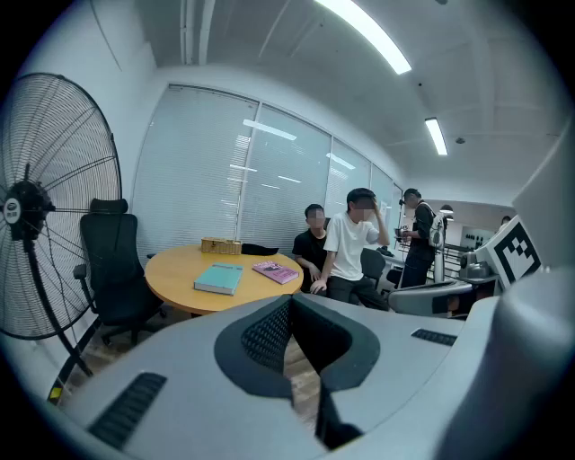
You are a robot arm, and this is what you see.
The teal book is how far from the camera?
Roughly 53 cm from the viewpoint.
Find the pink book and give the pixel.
(276,270)
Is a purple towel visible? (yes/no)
No.
